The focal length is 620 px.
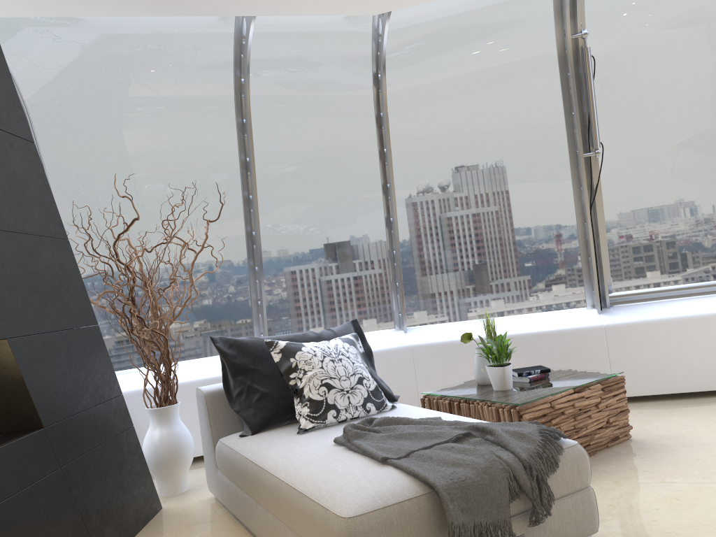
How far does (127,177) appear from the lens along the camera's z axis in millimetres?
4763

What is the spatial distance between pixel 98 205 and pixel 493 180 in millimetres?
3185

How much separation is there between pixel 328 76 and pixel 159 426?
2957 millimetres

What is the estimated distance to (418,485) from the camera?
2.28 metres

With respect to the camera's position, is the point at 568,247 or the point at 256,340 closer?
the point at 256,340

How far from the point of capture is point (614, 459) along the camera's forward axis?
11.7ft

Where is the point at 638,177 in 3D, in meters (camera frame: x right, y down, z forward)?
(2.26, -0.73, 4.98)

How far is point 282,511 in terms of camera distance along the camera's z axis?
2.59 meters

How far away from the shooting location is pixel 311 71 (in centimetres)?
495

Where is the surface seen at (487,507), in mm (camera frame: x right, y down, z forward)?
(468, 862, 2239)

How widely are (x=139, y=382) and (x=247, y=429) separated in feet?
5.20

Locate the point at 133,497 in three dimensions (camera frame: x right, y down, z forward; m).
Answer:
(-1.23, 1.25, 3.38)

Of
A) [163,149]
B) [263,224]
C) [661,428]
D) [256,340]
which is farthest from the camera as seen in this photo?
[263,224]

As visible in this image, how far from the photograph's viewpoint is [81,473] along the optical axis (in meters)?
2.88

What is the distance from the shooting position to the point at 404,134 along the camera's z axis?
529cm

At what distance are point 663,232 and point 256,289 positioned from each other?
3.40m

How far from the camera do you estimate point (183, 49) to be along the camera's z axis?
4.53 m

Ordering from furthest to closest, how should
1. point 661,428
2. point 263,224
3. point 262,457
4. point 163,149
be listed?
point 263,224 > point 163,149 > point 661,428 > point 262,457

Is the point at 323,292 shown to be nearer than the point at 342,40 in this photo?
No

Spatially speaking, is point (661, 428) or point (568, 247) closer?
point (661, 428)

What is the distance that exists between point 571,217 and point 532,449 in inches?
124

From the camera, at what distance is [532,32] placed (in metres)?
4.78

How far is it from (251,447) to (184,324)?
2.22 meters
